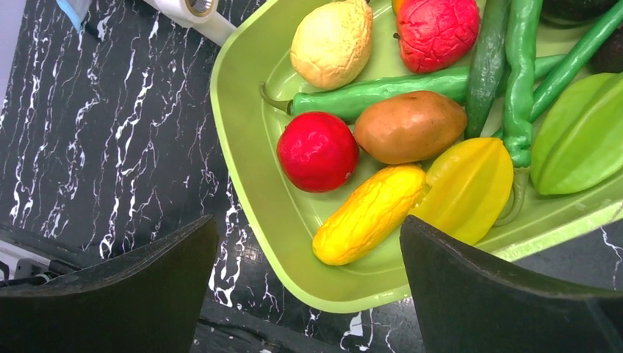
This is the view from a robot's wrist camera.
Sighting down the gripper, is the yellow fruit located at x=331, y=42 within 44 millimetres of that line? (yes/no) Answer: Yes.
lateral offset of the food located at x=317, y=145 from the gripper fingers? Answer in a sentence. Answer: Measured left/right from the fingertips, the food located at x=317, y=145 sits 8 millimetres right.
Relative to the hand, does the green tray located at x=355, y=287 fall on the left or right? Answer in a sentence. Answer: The lateral correction needed for the green tray is to the right.
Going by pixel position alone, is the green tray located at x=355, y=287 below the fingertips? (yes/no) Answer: Yes.
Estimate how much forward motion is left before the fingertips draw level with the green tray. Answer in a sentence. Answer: The axial distance from the jaws to the green tray is 18 millimetres.
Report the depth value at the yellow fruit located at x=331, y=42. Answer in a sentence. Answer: The yellow fruit located at x=331, y=42 has a depth from the camera of 277 millimetres.
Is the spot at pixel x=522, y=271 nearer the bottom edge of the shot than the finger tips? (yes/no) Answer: Yes.
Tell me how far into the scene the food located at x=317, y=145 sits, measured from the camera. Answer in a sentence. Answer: Judging by eye, the food located at x=317, y=145 is 268 millimetres from the camera.
